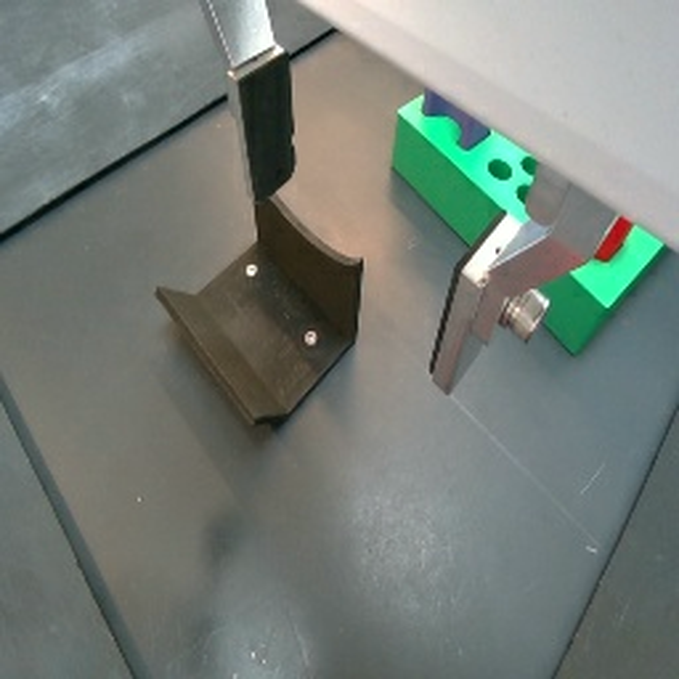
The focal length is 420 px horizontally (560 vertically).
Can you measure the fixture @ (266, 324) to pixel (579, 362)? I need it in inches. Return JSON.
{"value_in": 10.2}
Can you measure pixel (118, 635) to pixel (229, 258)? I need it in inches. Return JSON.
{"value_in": 9.3}
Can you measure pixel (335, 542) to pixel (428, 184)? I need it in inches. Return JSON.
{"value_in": 10.6}
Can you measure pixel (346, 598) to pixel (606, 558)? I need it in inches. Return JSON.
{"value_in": 6.9}
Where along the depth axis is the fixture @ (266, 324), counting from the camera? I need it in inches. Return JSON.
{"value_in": 13.5}
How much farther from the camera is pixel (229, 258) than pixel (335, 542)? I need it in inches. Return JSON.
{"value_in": 4.2}
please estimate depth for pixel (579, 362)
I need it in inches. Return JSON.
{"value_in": 13.4}
